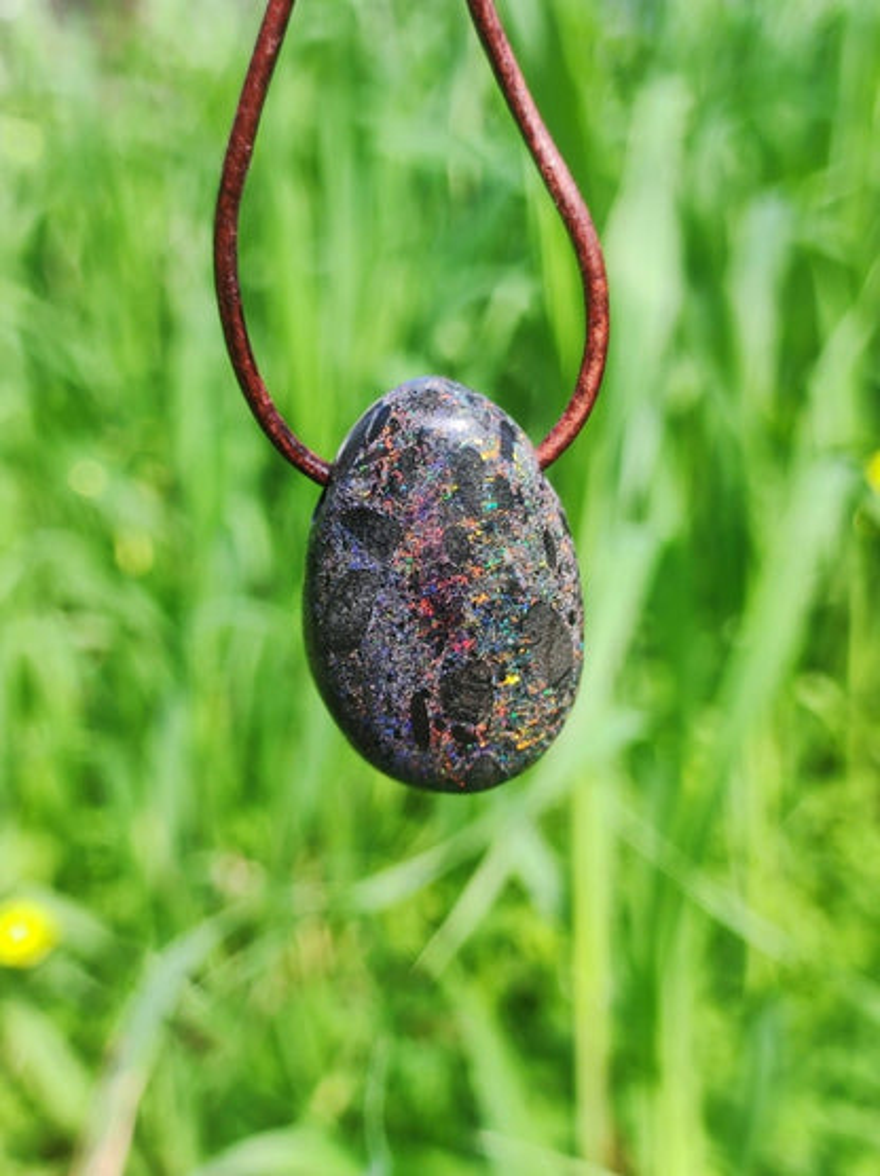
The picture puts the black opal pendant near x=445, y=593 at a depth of 0.13 m.
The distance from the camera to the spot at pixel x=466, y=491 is 0.13 m.
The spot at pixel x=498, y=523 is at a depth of 0.13 m.
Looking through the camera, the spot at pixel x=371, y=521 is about 0.13 m away.
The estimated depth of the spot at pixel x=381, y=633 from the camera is 0.13 m.
